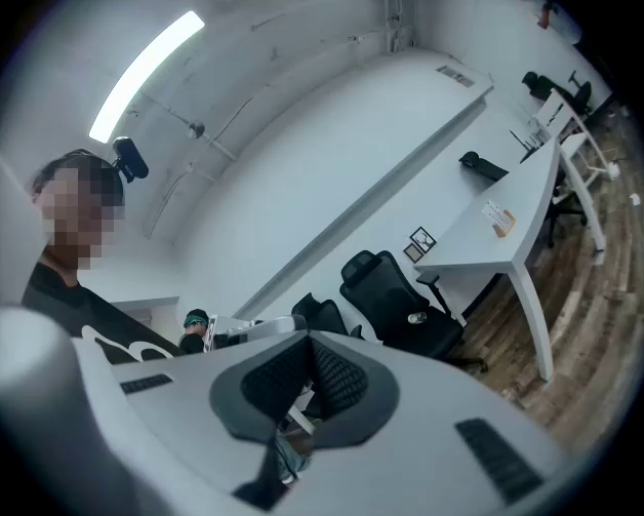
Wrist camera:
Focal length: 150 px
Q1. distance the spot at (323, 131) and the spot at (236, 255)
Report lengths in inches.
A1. approx. 62.1 in

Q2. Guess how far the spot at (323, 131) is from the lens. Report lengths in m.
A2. approx. 1.328 m

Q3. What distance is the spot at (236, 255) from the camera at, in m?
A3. approx. 1.502 m

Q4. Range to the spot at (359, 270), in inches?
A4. approx. 46.2 in

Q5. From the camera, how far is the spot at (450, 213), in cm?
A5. approx. 114.2 cm

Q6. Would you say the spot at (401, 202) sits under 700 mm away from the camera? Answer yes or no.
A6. no

